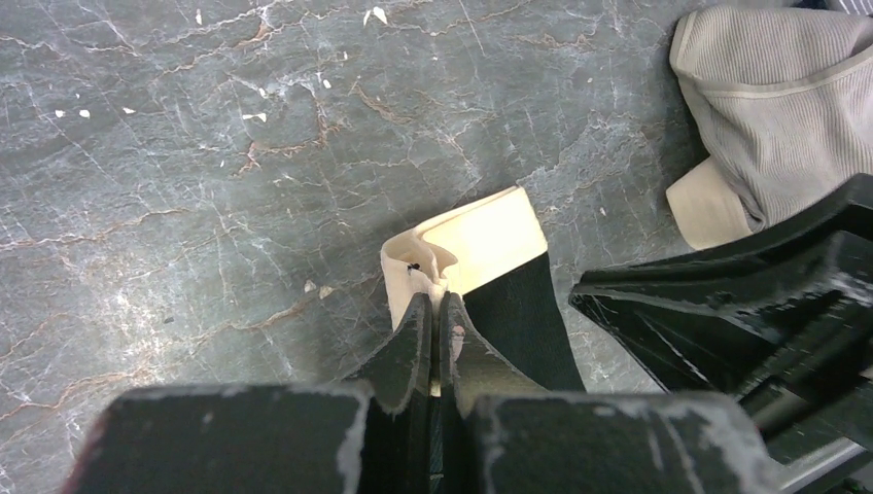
**Question:** Could you tell me the width of the beige garment at (470, 244)?
**Answer:** Maybe 3.7 cm.

